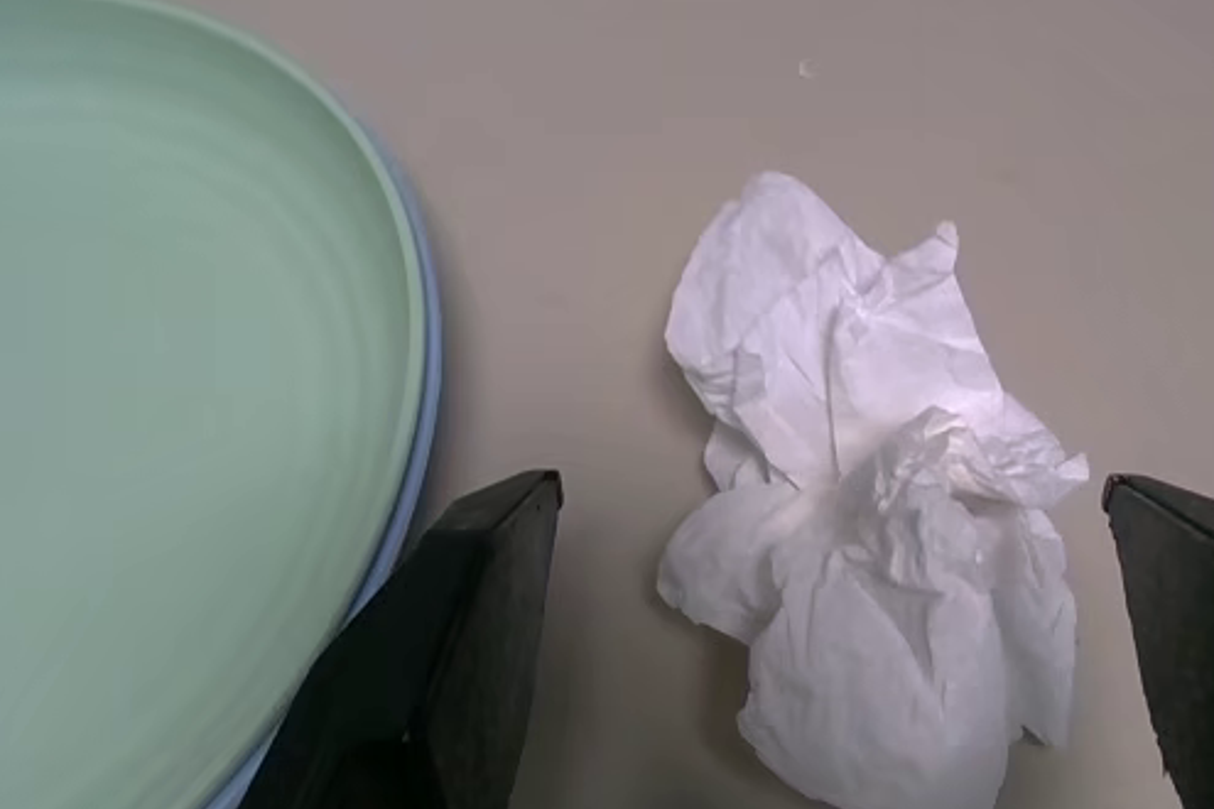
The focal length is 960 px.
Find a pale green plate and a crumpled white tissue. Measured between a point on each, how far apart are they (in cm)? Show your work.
Pale green plate: pixel (155, 442), depth ≈ 16.4 cm
Crumpled white tissue: pixel (869, 567), depth ≈ 13.7 cm
Gap across the image ≈ 12.1 cm
Depth gap = 16.4 − 13.7 = 2.7 cm
Total distance = √(gap across the image² + depth gap²) = √(12.1² + 2.7²) = 12.4 cm
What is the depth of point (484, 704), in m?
0.092
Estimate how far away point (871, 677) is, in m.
0.132
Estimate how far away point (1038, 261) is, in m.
0.199
